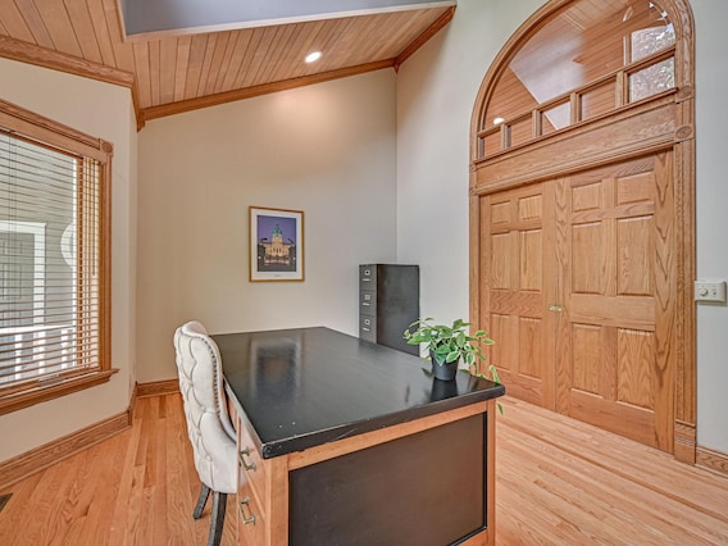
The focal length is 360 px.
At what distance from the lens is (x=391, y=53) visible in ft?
14.9

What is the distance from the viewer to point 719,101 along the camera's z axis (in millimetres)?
2147

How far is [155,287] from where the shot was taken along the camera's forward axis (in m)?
3.31

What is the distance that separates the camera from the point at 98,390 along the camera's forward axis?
7.77ft

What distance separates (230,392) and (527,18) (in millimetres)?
3736

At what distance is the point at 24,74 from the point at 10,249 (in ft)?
3.30

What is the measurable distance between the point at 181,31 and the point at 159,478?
8.85 ft

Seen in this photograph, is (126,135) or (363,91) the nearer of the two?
(126,135)

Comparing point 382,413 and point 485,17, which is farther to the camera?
point 485,17

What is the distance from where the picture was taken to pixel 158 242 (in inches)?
131

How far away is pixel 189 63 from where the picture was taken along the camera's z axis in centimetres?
272

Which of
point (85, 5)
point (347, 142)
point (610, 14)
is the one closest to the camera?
point (85, 5)

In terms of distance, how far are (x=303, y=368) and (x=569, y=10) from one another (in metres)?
3.46

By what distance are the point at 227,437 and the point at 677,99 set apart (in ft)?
10.2

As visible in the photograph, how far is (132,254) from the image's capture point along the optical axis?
2917 millimetres

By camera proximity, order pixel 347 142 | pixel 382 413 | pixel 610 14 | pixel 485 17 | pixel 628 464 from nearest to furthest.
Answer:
1. pixel 382 413
2. pixel 628 464
3. pixel 610 14
4. pixel 485 17
5. pixel 347 142

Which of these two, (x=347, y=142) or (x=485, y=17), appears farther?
(x=347, y=142)

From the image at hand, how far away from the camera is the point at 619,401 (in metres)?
2.63

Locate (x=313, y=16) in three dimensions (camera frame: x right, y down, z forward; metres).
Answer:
(-0.40, -1.97, 2.75)

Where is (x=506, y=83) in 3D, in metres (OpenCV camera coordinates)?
(1.39, -1.86, 3.61)

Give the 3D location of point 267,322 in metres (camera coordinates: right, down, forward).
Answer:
(-1.07, 0.54, 3.88)

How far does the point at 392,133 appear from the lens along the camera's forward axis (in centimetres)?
485

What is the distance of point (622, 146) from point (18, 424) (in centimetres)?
415
